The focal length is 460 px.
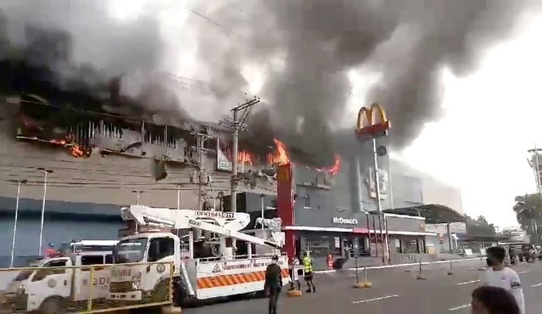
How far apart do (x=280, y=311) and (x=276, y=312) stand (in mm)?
581

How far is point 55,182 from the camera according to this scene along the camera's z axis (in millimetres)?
29953

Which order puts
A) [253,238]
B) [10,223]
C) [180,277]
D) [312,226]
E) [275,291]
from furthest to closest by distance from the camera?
1. [312,226]
2. [10,223]
3. [253,238]
4. [180,277]
5. [275,291]

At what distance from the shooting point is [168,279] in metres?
11.5

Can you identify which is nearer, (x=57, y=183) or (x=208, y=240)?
(x=208, y=240)

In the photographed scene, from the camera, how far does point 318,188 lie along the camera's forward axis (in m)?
45.5

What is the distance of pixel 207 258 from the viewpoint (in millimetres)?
13602

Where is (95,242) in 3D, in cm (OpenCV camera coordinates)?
(-789, 382, 2073)

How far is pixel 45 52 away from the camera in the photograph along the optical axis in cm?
2817

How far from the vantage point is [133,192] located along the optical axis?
113 feet

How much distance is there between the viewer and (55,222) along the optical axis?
28094 mm

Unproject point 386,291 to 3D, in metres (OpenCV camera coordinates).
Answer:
(3.72, 4.32, 14.86)

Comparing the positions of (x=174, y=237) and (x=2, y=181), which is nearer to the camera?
(x=174, y=237)

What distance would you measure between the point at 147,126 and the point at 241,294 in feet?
83.3

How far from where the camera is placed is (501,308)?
216 cm

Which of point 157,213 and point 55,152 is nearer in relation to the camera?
point 157,213

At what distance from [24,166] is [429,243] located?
37.0m

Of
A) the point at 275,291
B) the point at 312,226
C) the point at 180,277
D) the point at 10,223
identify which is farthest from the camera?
the point at 312,226

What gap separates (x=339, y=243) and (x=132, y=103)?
1912cm

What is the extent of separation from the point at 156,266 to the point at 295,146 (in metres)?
31.2

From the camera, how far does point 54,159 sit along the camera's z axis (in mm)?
30391

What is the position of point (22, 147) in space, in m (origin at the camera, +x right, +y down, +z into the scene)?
(-15.63, -0.61, 29.03)

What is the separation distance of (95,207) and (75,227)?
1687mm
